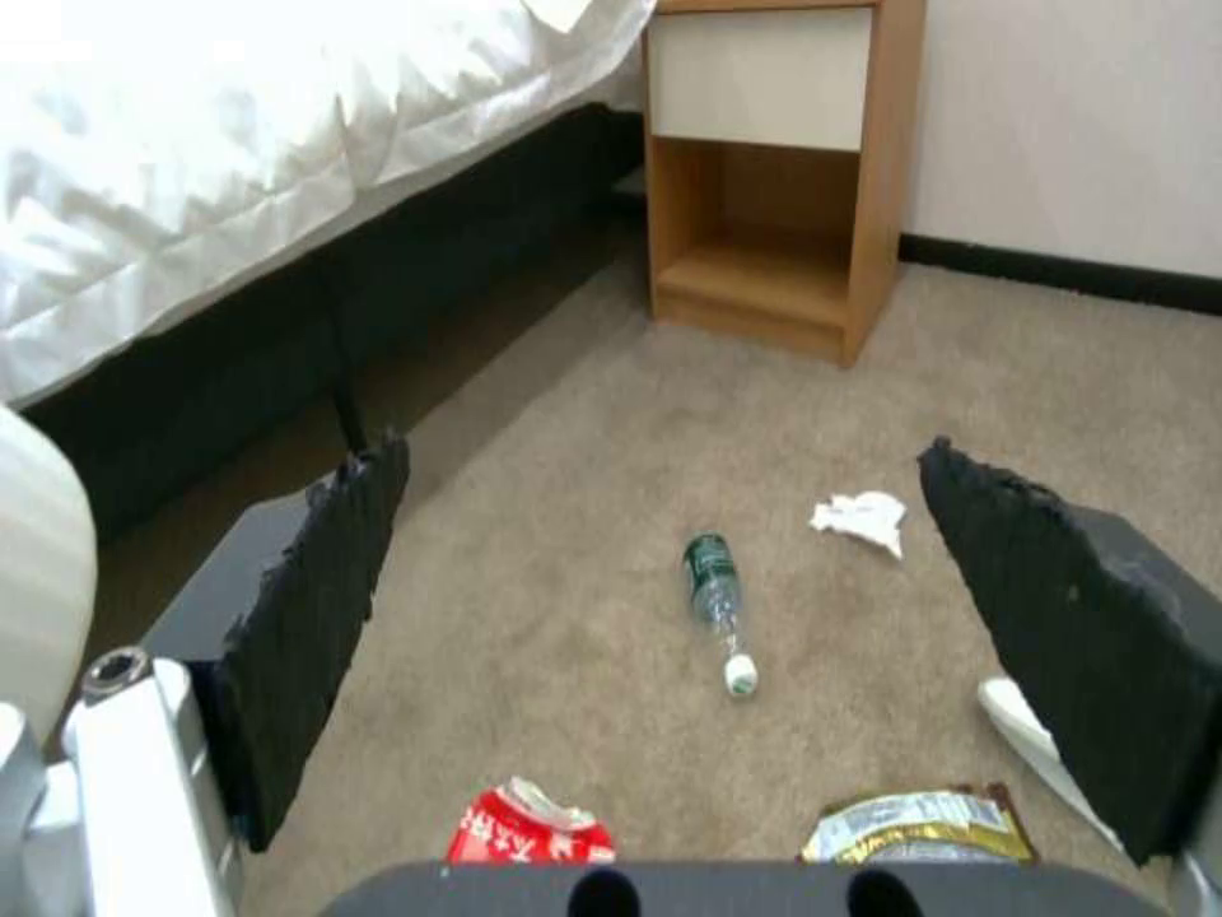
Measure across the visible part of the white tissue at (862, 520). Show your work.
Real size ~ 6.1 cm
Opposite edges: (857, 536), (873, 491)
Size in the image = sqrt((873 - 857)**2 + (536 - 491)**2) = 48 px
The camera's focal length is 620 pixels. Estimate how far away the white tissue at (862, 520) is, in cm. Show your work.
Depth = focal length * real size / size in the image = 620 * 6.1 / 48 = 78.8 cm
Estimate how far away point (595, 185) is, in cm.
118.9
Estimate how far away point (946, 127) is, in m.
1.157
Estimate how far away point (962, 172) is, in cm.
117.0
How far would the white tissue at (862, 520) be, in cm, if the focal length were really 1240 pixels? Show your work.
Depth = focal length * real size / size in the image = 1240 * 6.1 / 48 = 157.6 cm
